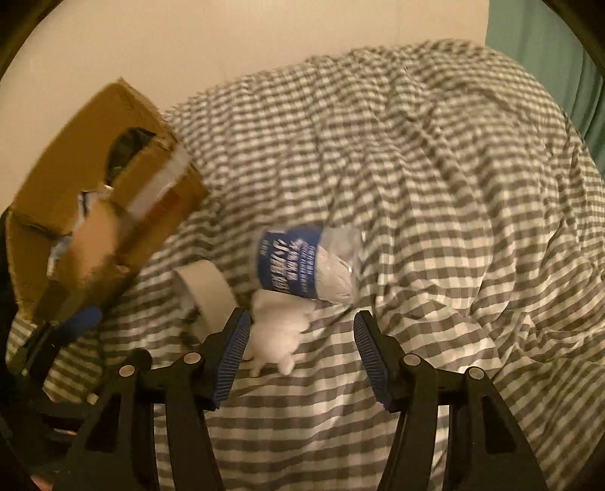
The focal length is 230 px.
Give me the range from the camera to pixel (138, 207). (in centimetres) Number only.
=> 19.1
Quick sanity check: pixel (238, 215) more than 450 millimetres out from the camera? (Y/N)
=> N.
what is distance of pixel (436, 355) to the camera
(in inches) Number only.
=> 5.1
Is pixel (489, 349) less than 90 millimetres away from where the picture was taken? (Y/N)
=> N.
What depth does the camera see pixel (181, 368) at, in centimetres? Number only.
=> 6.7
